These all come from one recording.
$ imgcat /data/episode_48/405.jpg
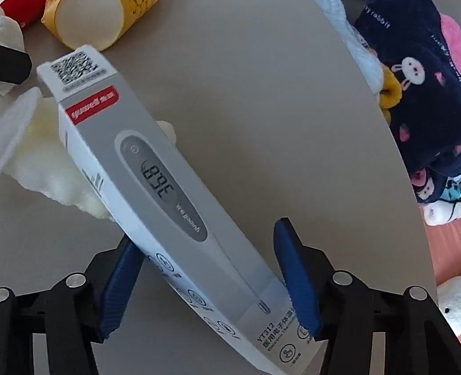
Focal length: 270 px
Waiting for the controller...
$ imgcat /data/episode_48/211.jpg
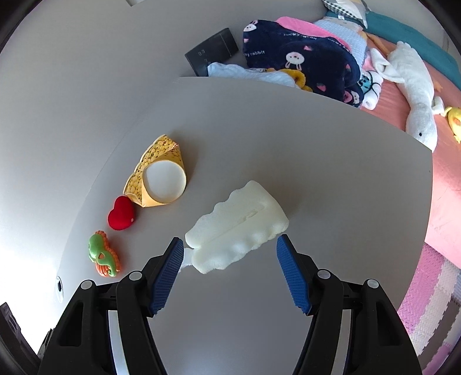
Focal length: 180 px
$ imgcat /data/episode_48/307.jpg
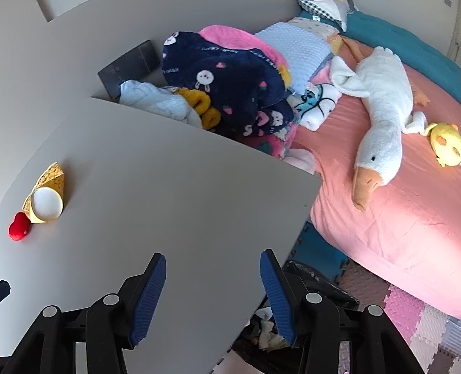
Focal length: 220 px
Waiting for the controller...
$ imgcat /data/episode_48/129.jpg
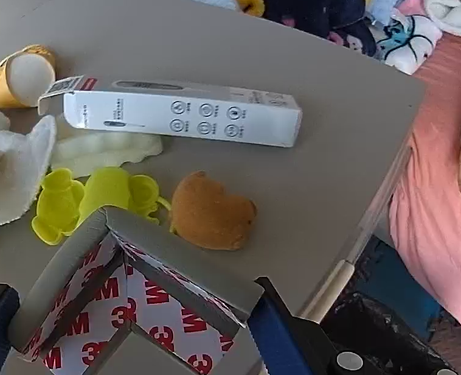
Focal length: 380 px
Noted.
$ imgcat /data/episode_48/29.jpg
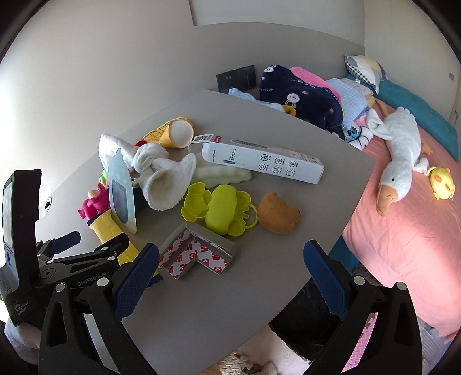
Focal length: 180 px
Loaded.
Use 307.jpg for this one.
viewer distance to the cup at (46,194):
21.4 centimeters
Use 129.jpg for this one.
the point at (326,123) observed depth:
26.2 centimeters
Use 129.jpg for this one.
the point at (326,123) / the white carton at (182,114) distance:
10.7 centimeters
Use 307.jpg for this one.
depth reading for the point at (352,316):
7.0 centimeters
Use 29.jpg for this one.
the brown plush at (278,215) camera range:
16.8 centimeters
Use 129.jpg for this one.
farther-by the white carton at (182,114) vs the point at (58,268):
12.1 centimeters
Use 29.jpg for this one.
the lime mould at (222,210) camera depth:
17.6 centimeters
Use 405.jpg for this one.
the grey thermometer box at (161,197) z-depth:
9.2 centimeters
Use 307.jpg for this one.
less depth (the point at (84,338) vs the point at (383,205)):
the point at (84,338)
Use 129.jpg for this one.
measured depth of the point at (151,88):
21.9 centimeters
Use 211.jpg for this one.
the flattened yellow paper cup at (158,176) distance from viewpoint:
18.2 centimeters
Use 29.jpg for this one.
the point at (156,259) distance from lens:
9.9 centimeters
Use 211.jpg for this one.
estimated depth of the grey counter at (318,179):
16.2 centimeters
